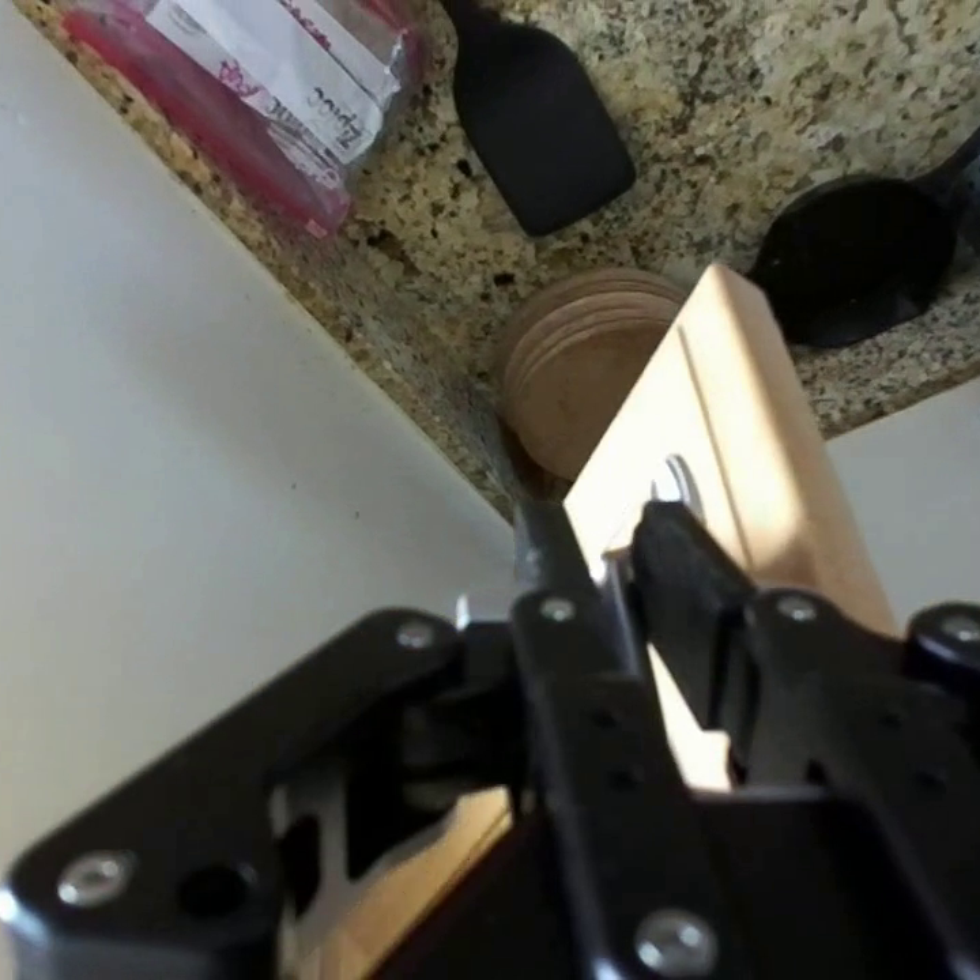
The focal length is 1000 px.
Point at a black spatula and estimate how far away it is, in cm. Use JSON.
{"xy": [538, 124], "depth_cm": 70.8}
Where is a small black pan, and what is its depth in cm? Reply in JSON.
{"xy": [858, 247], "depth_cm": 77.7}
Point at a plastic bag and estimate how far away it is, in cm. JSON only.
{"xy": [278, 76], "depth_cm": 60.9}
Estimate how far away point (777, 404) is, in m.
0.18
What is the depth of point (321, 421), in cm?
66.9
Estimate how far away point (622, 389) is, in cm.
80.2
